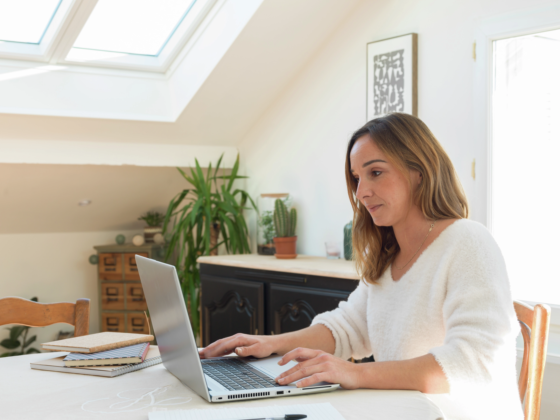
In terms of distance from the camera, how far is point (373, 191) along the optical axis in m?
1.36

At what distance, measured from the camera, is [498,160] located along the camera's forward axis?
2.34 metres

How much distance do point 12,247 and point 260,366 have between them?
11.3 feet

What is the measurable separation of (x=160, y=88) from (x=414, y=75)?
1.65m

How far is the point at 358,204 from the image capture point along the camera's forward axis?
1.62 m

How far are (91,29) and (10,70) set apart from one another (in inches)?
20.5

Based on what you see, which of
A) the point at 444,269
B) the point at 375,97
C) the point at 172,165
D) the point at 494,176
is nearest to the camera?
the point at 444,269

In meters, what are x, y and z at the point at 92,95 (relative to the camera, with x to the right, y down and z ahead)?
(-1.13, -0.69, 3.13)

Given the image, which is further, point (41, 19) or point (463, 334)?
point (41, 19)

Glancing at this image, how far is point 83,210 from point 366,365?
134 inches

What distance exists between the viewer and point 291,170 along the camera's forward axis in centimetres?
336

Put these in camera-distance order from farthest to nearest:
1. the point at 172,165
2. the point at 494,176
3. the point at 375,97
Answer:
the point at 172,165
the point at 375,97
the point at 494,176

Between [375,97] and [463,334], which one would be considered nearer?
[463,334]

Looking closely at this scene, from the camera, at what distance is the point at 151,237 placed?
167 inches

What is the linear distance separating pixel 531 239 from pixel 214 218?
1.97 meters

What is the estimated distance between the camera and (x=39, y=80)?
3002mm

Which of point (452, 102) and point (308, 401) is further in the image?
point (452, 102)

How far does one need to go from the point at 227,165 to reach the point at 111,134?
86 centimetres

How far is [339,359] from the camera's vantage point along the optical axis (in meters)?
1.08

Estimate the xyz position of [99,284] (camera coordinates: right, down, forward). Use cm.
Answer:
(-143, 59, 411)

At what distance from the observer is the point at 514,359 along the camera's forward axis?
1156mm

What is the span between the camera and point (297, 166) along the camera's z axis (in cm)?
331

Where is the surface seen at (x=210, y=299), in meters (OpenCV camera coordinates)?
(-0.43, 0.56, 3.21)
